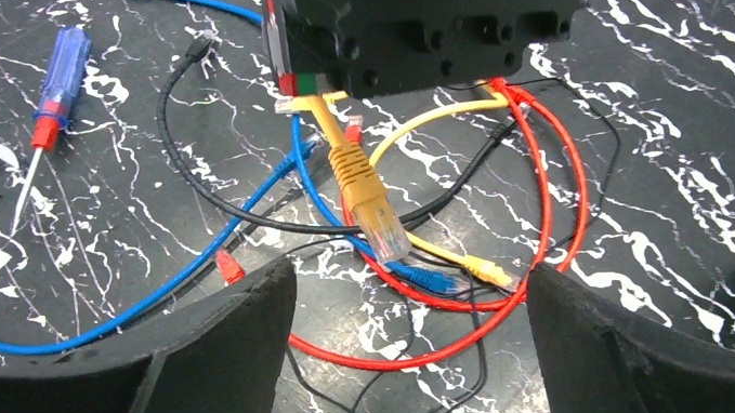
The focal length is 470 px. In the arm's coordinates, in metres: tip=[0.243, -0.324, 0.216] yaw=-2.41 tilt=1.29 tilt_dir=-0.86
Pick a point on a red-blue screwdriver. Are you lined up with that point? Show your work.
Red-blue screwdriver: at (63, 78)
Where the gripper would land, going straight down: (396, 352)
Offset right in the picture ≈ -0.281 m
Offset up in the picture ≈ 0.214 m
Picture right, in the arm's axes = (cos(yaw), sin(yaw)) = (cos(-2.41), sin(-2.41)) = (-0.744, -0.668)
Picture up, in the arm's axes = (-sin(yaw), cos(yaw)) = (0.668, -0.744)
Move = offset right × picture right + offset up × picture up = -0.281 × (-0.744, -0.668) + 0.214 × (0.668, -0.744) = (0.352, 0.028) m
Goal = tip + move = (0.243, -0.324) + (0.352, 0.028) = (0.595, -0.296) m
Length of the move = √(0.352² + 0.028²) = 0.353 m
Lined up (within 0.02 m)? 0.353 ≥ 0.02, so no
